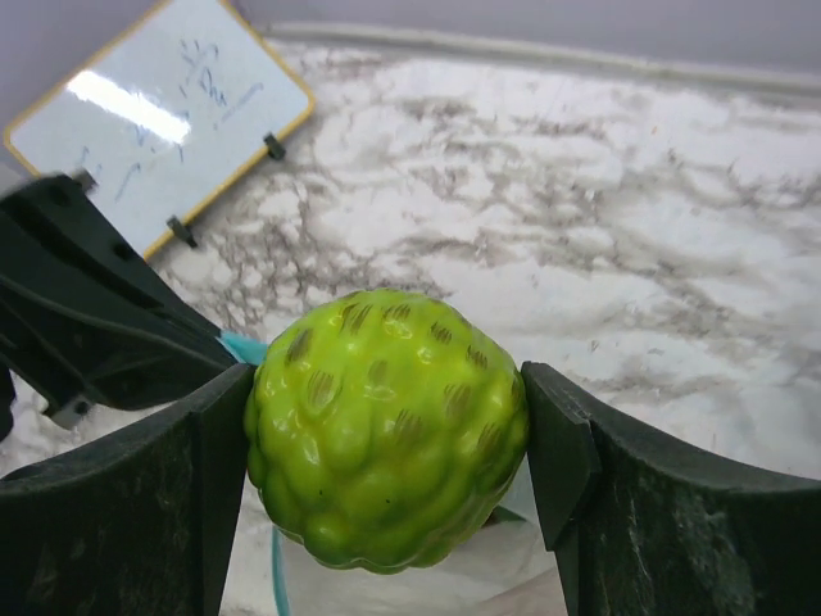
| gripper opening for the green plastic ball | 7.3 cm |
